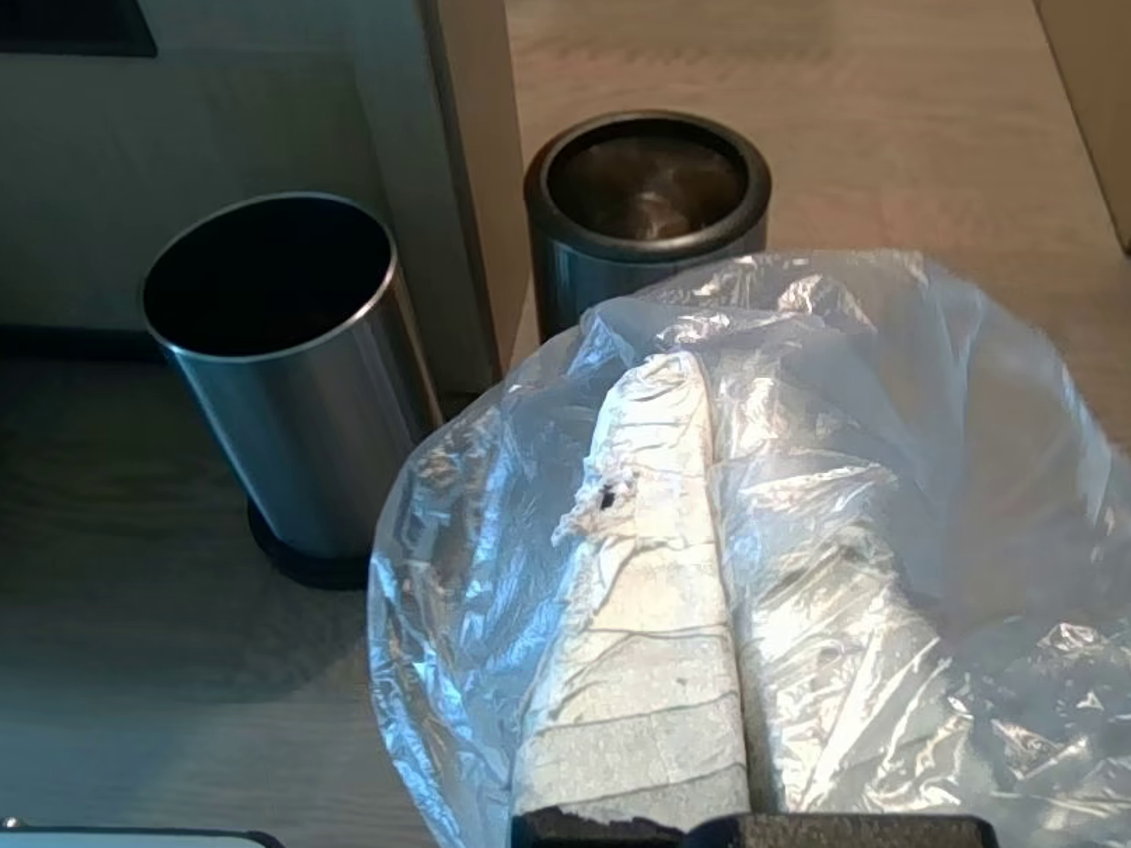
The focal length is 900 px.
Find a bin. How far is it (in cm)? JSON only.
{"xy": [277, 311], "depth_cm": 84.1}
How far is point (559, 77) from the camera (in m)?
1.446
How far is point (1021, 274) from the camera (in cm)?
112.3
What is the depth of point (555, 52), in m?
1.497
